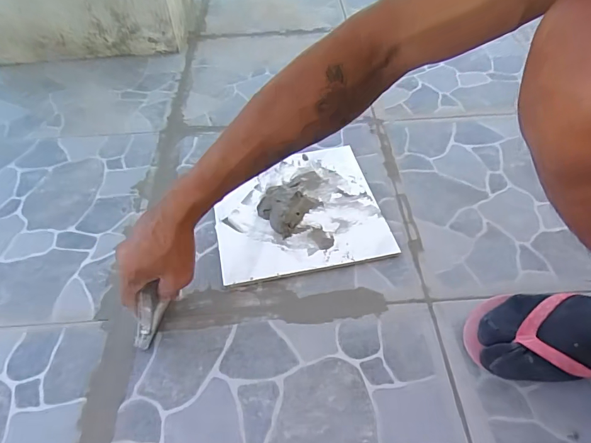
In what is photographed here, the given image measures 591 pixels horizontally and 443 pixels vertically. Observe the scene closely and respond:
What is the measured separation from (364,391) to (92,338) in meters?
0.343

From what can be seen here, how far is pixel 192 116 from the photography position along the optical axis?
83.5cm

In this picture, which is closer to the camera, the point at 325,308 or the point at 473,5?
the point at 473,5

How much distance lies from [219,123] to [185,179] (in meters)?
0.447

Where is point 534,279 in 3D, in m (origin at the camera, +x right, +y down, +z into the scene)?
(0.327, 0.079, 0.555)

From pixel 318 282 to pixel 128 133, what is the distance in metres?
0.505

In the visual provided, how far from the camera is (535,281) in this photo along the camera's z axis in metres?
0.553

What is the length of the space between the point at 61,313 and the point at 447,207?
58.0cm

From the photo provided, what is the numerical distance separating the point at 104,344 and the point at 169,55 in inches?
29.75

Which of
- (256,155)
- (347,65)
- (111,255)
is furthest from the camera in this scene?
(111,255)

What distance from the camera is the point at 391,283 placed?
0.558m

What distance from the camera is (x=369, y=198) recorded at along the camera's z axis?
2.148 feet

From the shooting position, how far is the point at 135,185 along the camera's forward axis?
0.695 meters

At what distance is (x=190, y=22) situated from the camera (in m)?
1.089

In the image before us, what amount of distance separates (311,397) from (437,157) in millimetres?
479

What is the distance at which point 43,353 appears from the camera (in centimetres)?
50.7

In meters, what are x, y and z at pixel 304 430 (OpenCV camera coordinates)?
(0.010, 0.226, 0.441)

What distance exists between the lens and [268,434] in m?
0.438

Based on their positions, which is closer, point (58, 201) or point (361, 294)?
point (361, 294)

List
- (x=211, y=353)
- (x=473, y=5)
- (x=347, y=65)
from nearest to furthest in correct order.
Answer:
1. (x=473, y=5)
2. (x=347, y=65)
3. (x=211, y=353)

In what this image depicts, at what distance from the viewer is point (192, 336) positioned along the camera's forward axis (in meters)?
0.517

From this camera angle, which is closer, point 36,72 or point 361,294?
point 361,294

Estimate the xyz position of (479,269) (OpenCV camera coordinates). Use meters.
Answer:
(0.259, 0.068, 0.572)
